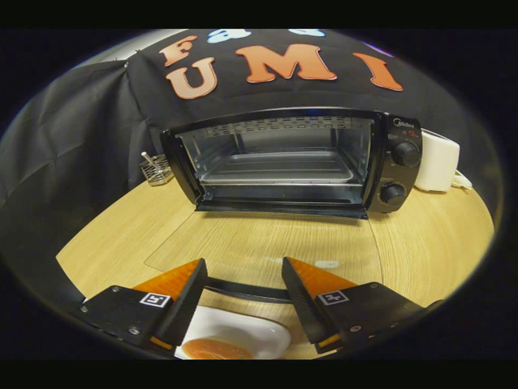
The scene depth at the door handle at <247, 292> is 15.1 cm.
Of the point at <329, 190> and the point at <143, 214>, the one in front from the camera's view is the point at <329, 190>.
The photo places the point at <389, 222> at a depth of 22.9 cm.
